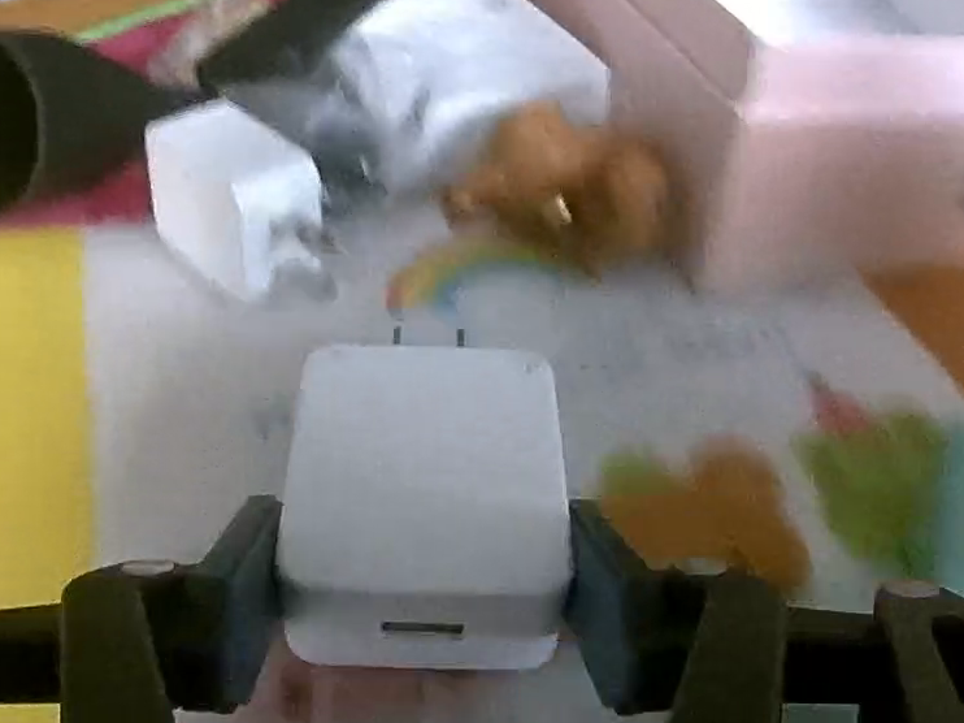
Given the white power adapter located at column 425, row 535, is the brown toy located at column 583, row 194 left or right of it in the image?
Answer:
right
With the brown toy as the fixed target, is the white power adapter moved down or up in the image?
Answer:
up
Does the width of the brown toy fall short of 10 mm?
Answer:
No
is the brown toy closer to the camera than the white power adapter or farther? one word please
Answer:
farther
